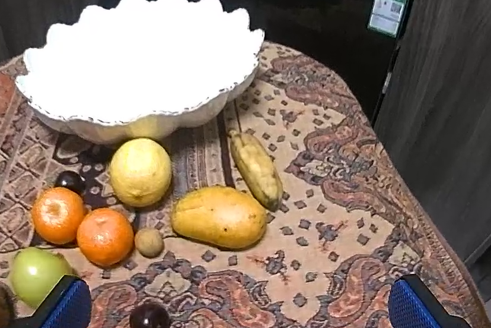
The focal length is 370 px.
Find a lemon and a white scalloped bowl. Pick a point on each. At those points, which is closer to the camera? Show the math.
Lemon: pixel (139, 170), depth ≈ 28.8 cm
White scalloped bowl: pixel (166, 63), depth ≈ 46.3 cm
Comparison: 28.8 < 46.3
Closer to the camera: lemon
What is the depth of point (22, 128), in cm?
38.6
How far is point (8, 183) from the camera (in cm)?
32.8
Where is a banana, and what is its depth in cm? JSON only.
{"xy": [255, 165], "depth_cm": 32.4}
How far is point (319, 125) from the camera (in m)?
0.396
